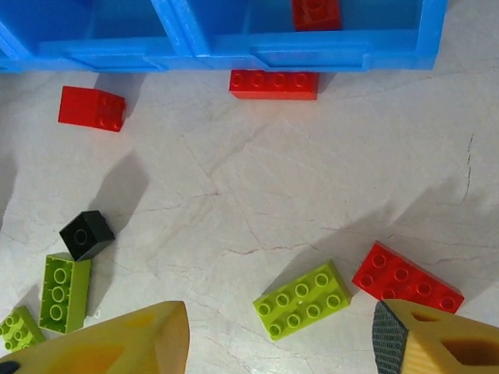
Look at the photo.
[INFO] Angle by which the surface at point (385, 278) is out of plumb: 88 degrees
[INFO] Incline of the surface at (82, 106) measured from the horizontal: 0 degrees
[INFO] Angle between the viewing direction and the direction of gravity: 21 degrees
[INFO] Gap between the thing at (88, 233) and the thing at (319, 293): 5 in
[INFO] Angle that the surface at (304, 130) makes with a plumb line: 90 degrees
